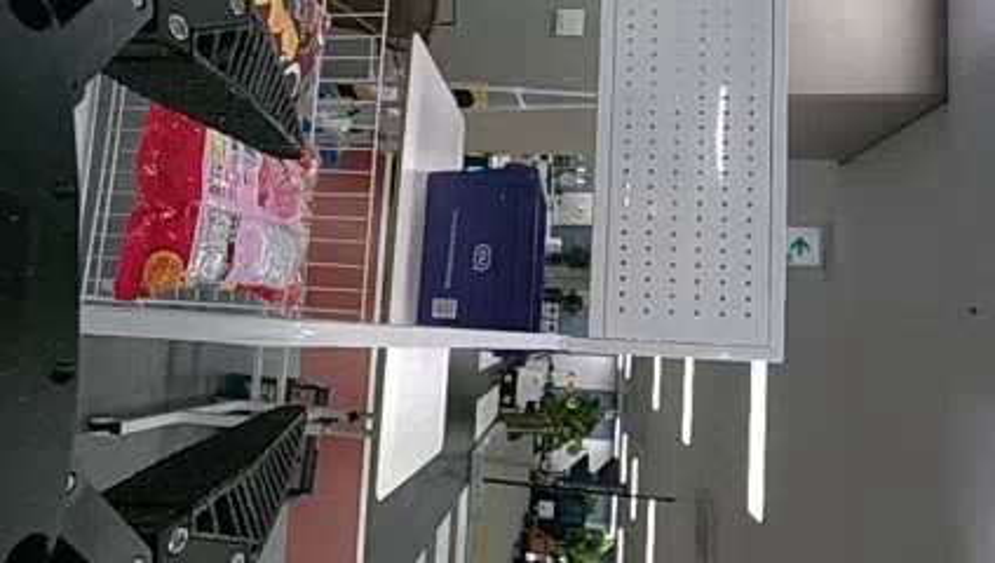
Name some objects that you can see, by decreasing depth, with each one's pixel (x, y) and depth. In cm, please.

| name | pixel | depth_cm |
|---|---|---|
| green potted plant | [564, 421] | 905.5 |
| green exit sign | [803, 245] | 298.5 |
| dark blue box | [484, 231] | 143.5 |
| white perforated metal panel | [688, 249] | 52.5 |
| red snack bag | [212, 207] | 36.5 |

